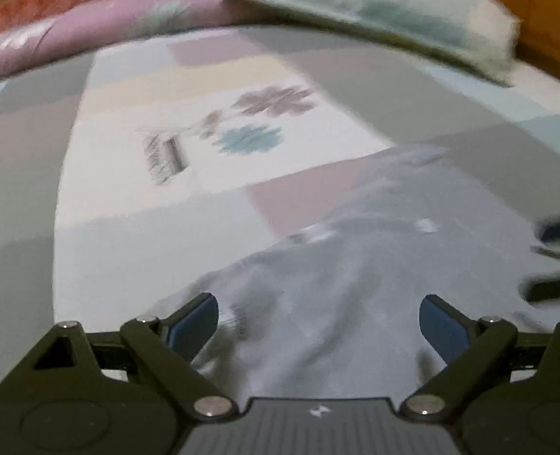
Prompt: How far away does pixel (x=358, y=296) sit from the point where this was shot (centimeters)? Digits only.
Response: 20.9

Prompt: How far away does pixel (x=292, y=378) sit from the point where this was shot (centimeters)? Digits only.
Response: 17.4

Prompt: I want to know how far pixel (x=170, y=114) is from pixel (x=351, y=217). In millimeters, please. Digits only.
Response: 278

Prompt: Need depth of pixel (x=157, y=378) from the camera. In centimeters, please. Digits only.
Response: 7.1

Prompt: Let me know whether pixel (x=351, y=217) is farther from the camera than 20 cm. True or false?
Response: True

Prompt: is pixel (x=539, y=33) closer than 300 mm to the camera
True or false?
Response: False

